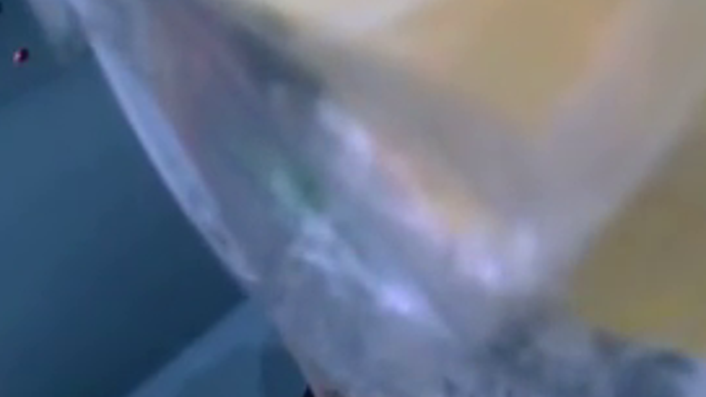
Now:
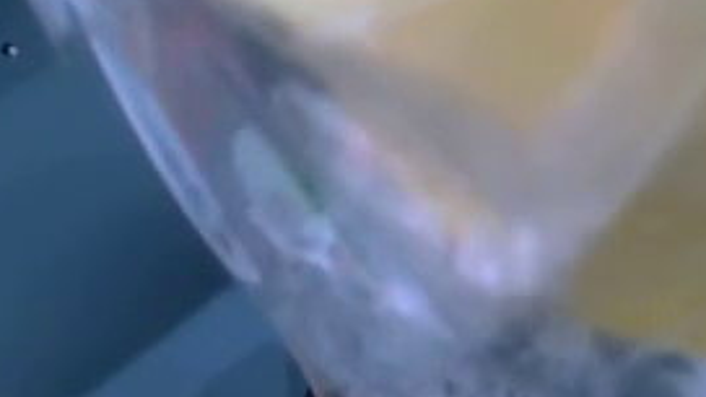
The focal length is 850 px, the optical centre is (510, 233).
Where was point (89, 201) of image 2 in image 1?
[55, 245]
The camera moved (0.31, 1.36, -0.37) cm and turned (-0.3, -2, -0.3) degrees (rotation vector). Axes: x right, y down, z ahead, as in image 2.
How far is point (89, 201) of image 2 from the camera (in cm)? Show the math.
In image 1: (55, 245)
Lens distortion: small
Without the rotation = (55, 245) rotated by (0.3, 2, 0.3) degrees = (92, 238)
Disparity in y = 238 - 201 = 37 px
Pixels from centre = 238 - 233 = 5 px
Depth = (focal length · move down - pixels from centre · move ahead) / disparity = (850 · 1.36 - 5 · (-0.37)) / 37 = (1156 - (-1.85)) / 37 = 1157.85 / 37 = 31.3 cm
